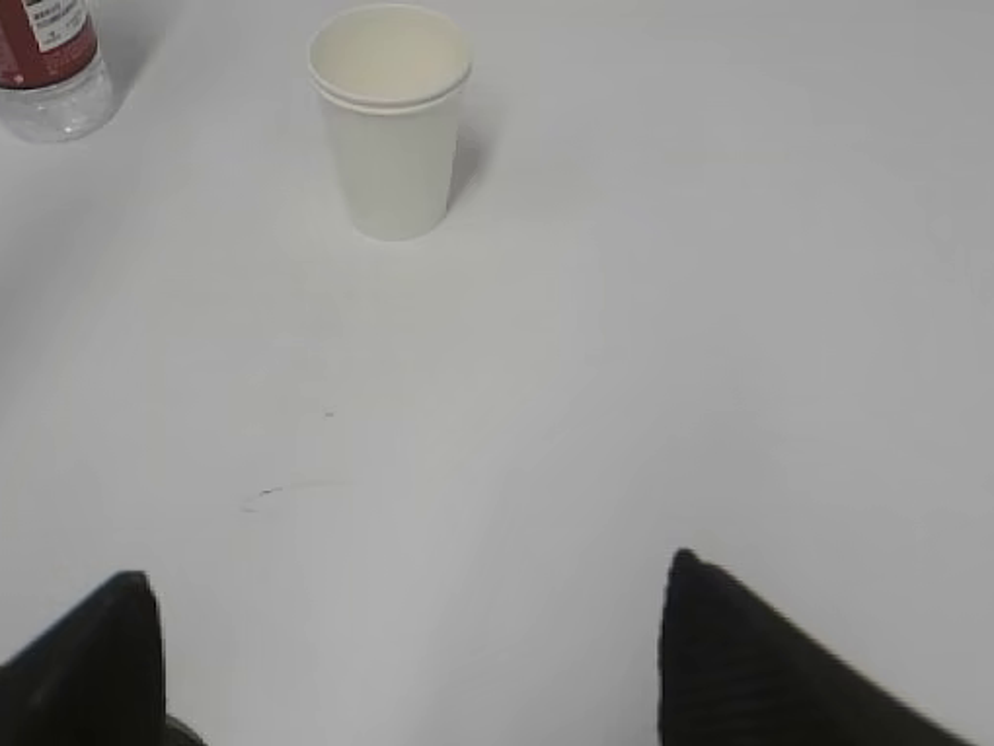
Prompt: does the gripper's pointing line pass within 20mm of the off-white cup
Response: no

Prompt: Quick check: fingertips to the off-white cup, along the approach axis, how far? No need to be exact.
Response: 390mm

